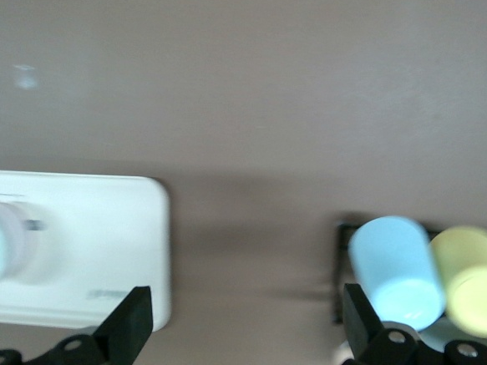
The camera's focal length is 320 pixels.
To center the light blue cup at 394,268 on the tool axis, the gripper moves 11.4 cm right and 3.1 cm down.
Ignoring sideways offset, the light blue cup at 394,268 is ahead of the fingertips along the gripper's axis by 10.3 cm.
